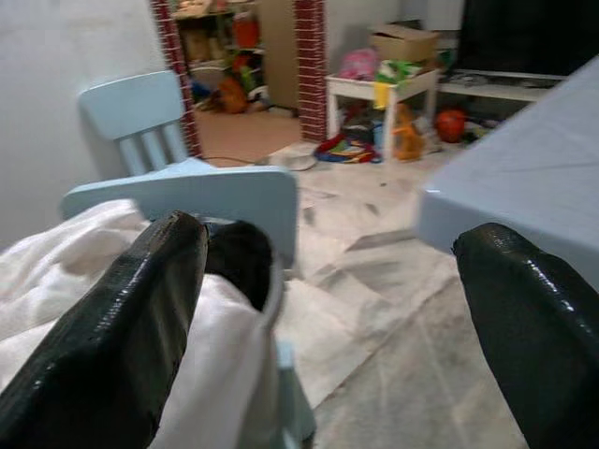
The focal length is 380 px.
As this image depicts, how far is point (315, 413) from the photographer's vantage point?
89.9cm

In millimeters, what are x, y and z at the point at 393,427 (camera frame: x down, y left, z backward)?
(464, -214, -855)

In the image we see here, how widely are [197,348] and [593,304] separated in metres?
0.248

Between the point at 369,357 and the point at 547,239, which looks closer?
the point at 547,239

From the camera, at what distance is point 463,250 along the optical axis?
98mm

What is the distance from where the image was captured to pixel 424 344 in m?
1.034

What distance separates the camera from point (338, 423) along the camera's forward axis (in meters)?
0.876

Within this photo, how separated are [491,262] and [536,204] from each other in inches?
6.89

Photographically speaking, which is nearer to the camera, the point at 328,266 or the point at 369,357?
the point at 369,357

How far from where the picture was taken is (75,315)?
0.061m

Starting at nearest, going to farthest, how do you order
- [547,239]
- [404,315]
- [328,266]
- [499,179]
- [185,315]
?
[185,315] < [547,239] < [499,179] < [404,315] < [328,266]

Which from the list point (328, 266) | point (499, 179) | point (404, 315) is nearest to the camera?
point (499, 179)

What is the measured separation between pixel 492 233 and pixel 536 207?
0.541 feet

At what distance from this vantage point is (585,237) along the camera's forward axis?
0.645ft

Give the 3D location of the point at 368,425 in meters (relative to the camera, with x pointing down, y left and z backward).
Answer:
(0.463, -0.159, -0.865)

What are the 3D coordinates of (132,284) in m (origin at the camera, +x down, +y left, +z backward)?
(0.011, 0.029, -0.066)

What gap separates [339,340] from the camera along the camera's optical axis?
107.0 cm

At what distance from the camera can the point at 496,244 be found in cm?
8.5

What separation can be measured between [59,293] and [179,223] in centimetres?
24.0

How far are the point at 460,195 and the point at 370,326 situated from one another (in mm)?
922

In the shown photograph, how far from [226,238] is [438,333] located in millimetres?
841

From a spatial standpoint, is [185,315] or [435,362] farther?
[435,362]

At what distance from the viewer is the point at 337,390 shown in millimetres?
943
